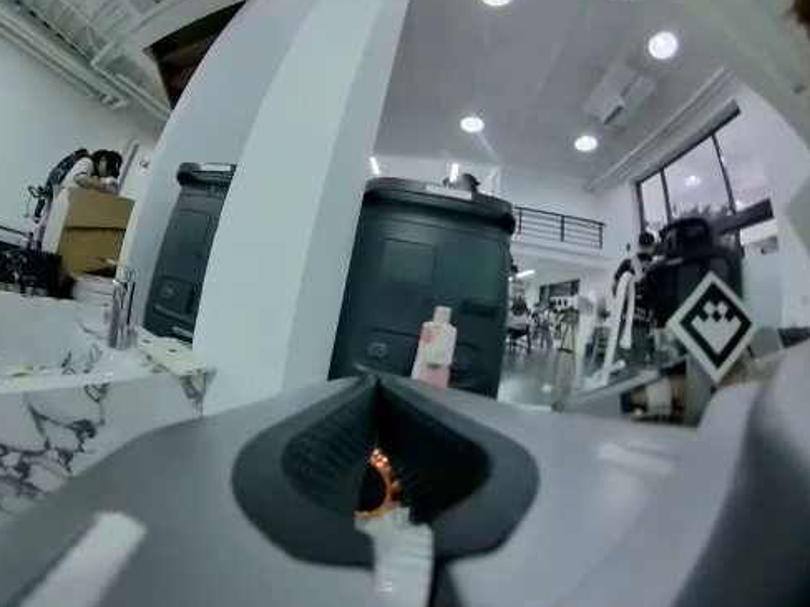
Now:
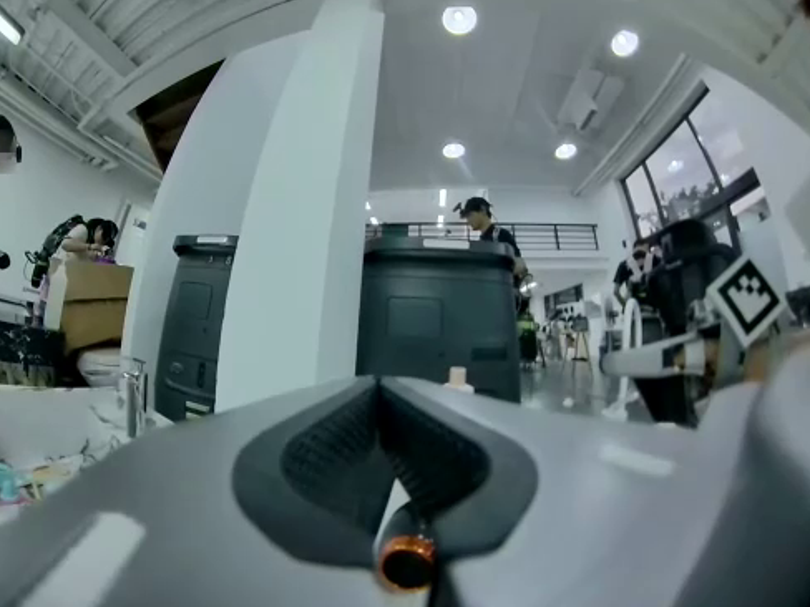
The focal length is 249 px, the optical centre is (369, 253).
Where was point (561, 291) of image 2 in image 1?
[558, 283]
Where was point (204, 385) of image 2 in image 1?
[192, 311]
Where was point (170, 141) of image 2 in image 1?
[182, 80]
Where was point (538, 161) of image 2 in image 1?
[556, 150]
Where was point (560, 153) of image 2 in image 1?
[579, 144]
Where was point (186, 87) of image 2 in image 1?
[205, 26]
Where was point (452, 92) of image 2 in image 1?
[479, 64]
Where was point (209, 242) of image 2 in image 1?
[214, 171]
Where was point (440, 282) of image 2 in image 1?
[437, 231]
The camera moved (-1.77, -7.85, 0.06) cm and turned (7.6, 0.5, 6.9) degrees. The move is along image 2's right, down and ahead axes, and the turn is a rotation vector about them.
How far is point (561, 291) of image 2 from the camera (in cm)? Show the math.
Same point in image 1: (558, 283)
Lens distortion: too large to triangulate
Depth by eye ≈ 529.6 cm
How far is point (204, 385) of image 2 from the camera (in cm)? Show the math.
Same point in image 1: (192, 311)
Lens distortion: too large to triangulate
Depth by eye ≈ 67.5 cm
